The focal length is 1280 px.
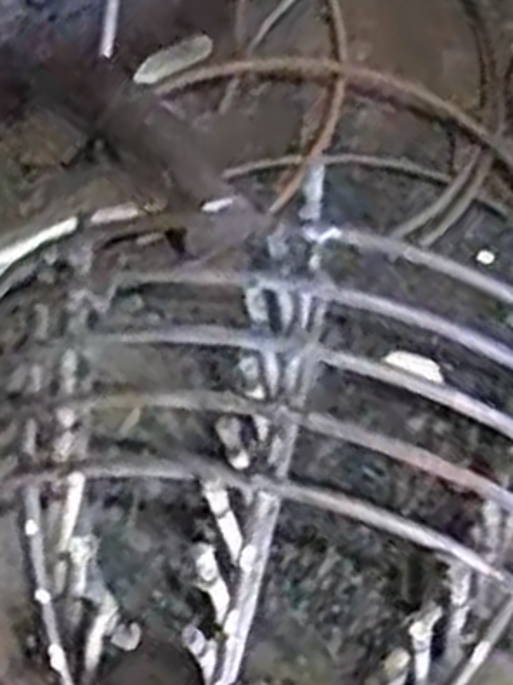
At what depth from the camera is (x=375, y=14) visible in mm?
588

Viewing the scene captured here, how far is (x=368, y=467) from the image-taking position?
0.48m

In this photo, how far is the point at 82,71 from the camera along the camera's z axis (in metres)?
0.57

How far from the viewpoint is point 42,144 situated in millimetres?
554

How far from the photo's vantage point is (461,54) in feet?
1.90

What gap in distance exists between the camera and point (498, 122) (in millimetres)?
556

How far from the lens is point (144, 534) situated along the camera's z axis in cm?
47.3

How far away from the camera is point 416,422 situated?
0.50 metres

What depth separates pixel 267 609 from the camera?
1.504 ft

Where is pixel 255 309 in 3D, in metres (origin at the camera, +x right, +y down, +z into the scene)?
(0.000, -0.010, 0.386)
